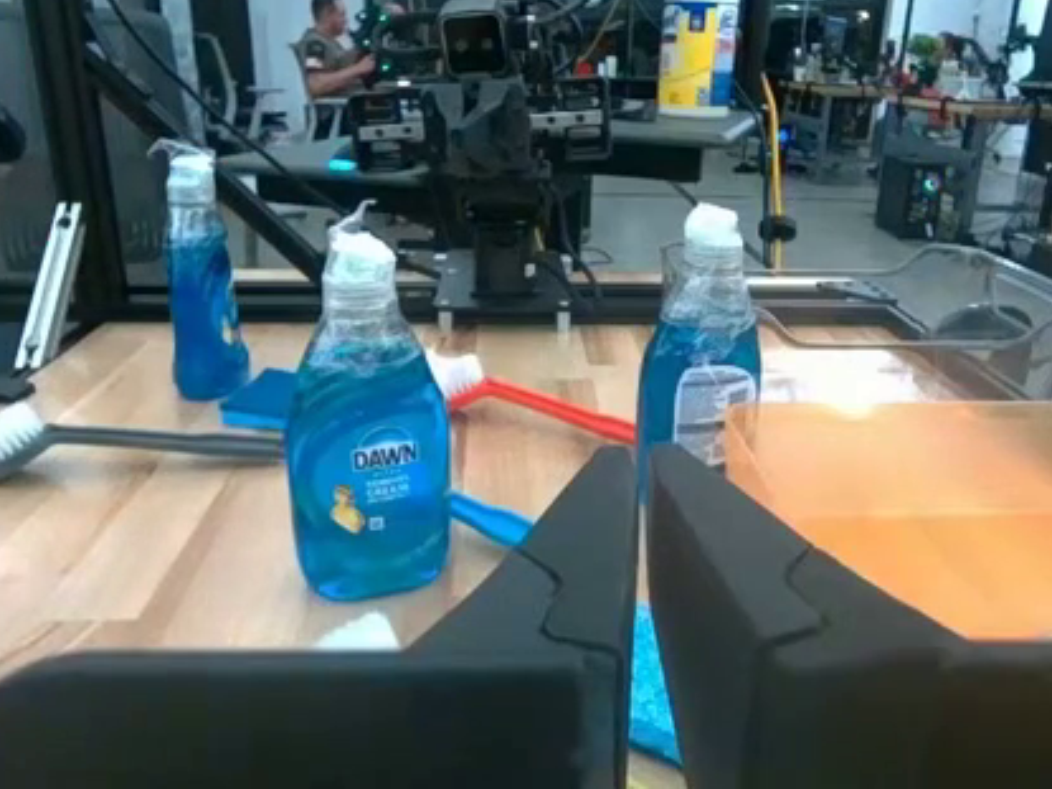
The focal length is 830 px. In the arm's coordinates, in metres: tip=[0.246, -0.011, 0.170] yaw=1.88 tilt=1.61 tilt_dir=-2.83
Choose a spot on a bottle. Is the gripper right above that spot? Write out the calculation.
Bottle: at (366, 424)
Where the gripper would land: below the picture
Error right in the picture ≈ -0.091 m
Error up in the picture ≈ 0.222 m
Picture right, in the arm's axes = (cos(yaw), sin(yaw)) = (cos(1.88), sin(1.88)) = (-0.304, 0.953)
Picture up, in the arm's axes = (-sin(yaw), cos(yaw)) = (-0.953, -0.304)
Move = error right · picture right + error up · picture up = -0.091 · (-0.304, 0.953) + 0.222 · (-0.953, -0.304) = (-0.184, -0.154) m
Goal = tip + move = (0.246, -0.011) + (-0.184, -0.154) = (0.062, -0.165) m
Distance to move = √((-0.184)² + (-0.154)²) = 0.240 m
Lined up (within 0.02 m)? 0.240 ≥ 0.02, so no
